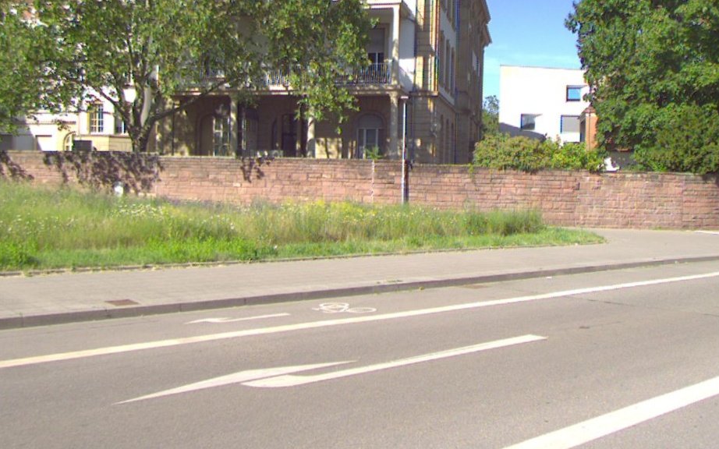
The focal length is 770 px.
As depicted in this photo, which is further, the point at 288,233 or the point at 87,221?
the point at 288,233

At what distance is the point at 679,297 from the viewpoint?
39.5 feet

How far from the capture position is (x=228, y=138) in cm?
4220

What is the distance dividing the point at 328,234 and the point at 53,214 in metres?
5.99

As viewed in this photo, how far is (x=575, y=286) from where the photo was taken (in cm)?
1324

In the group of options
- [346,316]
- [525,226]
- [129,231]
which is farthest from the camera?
[525,226]

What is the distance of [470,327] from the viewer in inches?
358

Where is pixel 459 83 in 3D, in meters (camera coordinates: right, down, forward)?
(6.81, -9.32, 52.99)

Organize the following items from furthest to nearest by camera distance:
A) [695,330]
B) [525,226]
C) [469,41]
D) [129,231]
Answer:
1. [469,41]
2. [525,226]
3. [129,231]
4. [695,330]

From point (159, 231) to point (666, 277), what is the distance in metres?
9.75

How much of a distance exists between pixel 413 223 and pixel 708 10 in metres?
20.3

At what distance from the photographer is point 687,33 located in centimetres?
3350

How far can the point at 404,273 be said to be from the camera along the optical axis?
43.7 ft

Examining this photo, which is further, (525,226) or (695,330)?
(525,226)

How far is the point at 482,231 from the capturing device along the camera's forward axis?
21368 millimetres

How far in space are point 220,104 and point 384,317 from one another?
34473 millimetres

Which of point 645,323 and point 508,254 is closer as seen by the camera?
point 645,323

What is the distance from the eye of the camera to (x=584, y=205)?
30.9m

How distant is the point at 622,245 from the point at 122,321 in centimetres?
1537

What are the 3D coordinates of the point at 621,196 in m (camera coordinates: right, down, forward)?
(10.40, -1.12, 31.29)

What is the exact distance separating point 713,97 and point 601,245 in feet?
56.2

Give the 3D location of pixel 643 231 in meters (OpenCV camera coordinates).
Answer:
(9.94, 0.24, 27.57)

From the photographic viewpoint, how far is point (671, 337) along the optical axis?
8.62m
